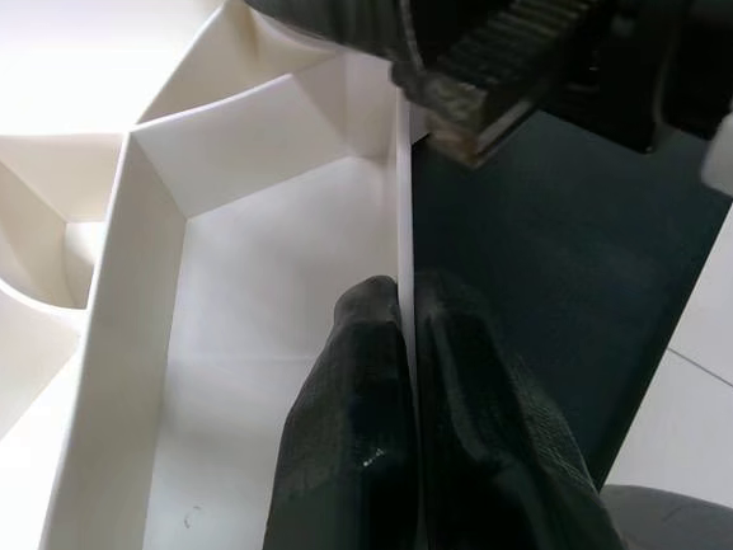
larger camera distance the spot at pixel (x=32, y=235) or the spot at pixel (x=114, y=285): The spot at pixel (x=32, y=235)
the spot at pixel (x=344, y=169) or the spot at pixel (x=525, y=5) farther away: The spot at pixel (x=344, y=169)
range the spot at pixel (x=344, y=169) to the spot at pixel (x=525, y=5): 91 mm
